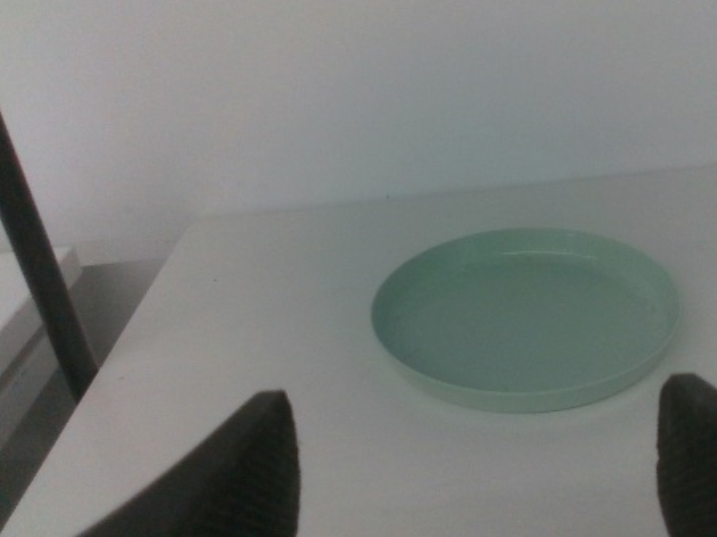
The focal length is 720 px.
Q1. what's the forward distance to the dark slanted pole seen at (11, 234) from the fingertips along the gripper's axis
A1. I'd say 284mm.

Q2. The gripper needs to line up with the dark slanted pole seen at (11, 234); what side-to-side move does that take?
A2. From here, 254mm left.

Q3. tcp to the green bowl seen at (527, 313) along the approach axis, how far
A3. 320mm ahead.

Q4. Please report the left/right offset of the green bowl seen at (527, 313) from the gripper.
A4. Roughly 42mm right.

